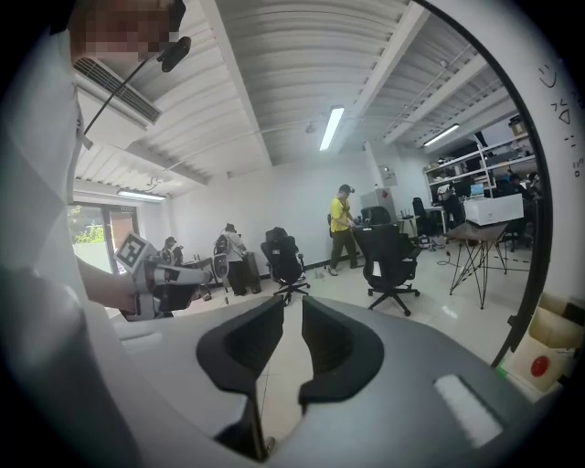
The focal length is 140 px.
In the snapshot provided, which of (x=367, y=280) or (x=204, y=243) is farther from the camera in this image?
(x=204, y=243)

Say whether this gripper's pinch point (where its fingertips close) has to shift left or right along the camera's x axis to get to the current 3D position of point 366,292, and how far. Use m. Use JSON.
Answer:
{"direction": "right", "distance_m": 1.060}

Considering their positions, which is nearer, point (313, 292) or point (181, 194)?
point (313, 292)

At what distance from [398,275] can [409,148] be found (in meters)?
4.270

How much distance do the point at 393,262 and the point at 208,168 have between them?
3.769 meters

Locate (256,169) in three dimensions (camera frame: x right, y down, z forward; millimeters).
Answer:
(-918, -1458, 3263)

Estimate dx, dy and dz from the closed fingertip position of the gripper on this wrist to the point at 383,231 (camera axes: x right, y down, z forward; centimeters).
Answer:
(80.5, -1.7, 99.1)

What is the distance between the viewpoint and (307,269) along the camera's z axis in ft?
10.511

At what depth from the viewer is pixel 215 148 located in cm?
217.9

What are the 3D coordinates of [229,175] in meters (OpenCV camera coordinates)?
(-1.621, -1.330, 3.260)

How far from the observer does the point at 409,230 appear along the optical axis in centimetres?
282.1

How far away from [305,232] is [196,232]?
2828 mm

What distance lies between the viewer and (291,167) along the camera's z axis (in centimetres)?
326.4

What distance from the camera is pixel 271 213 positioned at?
3.240 meters

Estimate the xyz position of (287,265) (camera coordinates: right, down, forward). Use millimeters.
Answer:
(-79, 537, 1922)

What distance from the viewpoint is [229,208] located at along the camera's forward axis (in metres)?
3.239

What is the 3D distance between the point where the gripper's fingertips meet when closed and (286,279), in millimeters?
1885

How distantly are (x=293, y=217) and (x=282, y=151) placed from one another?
1.577 meters

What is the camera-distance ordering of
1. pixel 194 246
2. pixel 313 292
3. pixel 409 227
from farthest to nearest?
pixel 194 246, pixel 409 227, pixel 313 292

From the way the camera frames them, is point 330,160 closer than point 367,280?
No

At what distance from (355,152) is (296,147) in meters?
1.629

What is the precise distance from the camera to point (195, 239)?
3.223m

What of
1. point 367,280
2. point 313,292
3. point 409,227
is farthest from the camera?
point 409,227

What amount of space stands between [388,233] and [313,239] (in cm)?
219.6

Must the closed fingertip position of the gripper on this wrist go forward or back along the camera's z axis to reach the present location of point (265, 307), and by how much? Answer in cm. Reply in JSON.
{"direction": "back", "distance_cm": 2.4}

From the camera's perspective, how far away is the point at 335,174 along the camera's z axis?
10.697ft

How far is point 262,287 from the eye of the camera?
2.798m
